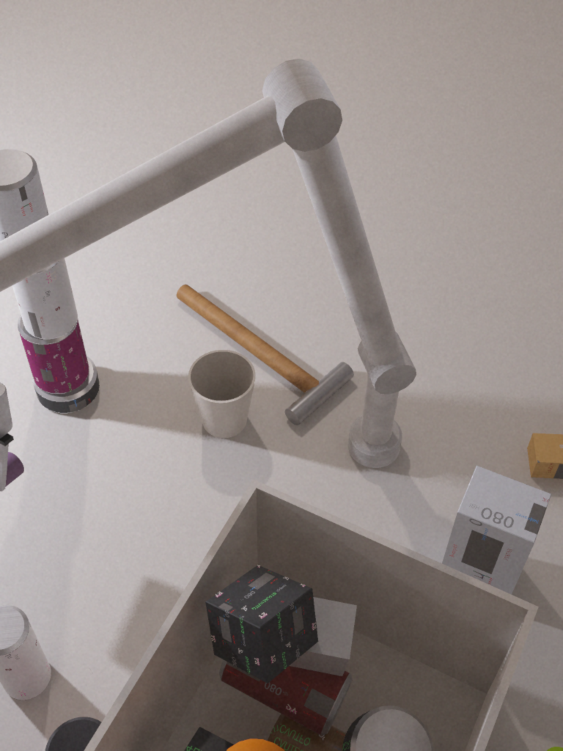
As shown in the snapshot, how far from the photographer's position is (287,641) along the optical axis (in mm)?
886

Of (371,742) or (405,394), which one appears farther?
(405,394)

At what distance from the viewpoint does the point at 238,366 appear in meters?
1.260

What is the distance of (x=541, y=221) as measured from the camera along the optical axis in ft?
5.065

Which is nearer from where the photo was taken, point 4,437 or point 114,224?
point 114,224

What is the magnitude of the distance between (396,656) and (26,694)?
1.338ft

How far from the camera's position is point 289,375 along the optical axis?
4.338 feet

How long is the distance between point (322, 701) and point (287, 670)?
44 mm

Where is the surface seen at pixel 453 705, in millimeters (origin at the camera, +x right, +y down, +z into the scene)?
(188, 361, 1065)

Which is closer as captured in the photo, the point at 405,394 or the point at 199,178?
the point at 199,178

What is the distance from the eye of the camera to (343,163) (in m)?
0.865

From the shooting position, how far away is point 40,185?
1041 mm

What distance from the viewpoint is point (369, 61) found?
180.1 centimetres

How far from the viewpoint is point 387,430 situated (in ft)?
3.992

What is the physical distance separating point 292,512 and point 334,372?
1.215 feet

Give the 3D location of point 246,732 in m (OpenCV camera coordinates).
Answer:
(-0.037, 0.382, 1.046)

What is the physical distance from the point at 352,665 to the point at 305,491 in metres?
0.234
